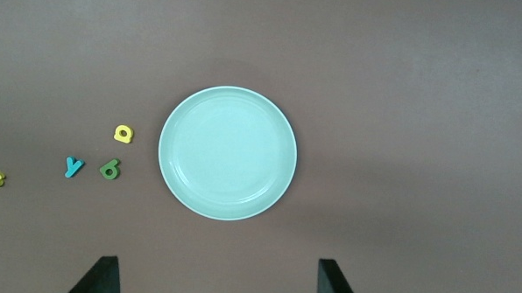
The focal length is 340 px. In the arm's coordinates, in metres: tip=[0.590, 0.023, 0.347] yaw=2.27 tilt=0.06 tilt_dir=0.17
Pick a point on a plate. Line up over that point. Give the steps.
Plate: pixel (227, 148)
Going straight down, the gripper lands at: (241, 144)
Error right in the image ≈ -0.021 m
Error up in the image ≈ -0.007 m
Image right, in the arm's axes = (cos(yaw), sin(yaw)) = (cos(2.27), sin(2.27)) = (-0.644, 0.765)
Image up, in the arm's axes = (-sin(yaw), cos(yaw)) = (-0.765, -0.644)
Move = error right × image right + error up × image up = -0.021 × (-0.644, 0.765) + (-0.007) × (-0.765, -0.644) = (0.019, -0.012) m
Target = tip + move = (0.590, 0.023) + (0.019, -0.012) = (0.609, 0.011) m
Distance to move = √(0.019² + (-0.012)²) = 0.022 m
Lined up to begin with (within 0.02 m)? 0.022 ≥ 0.02, so no
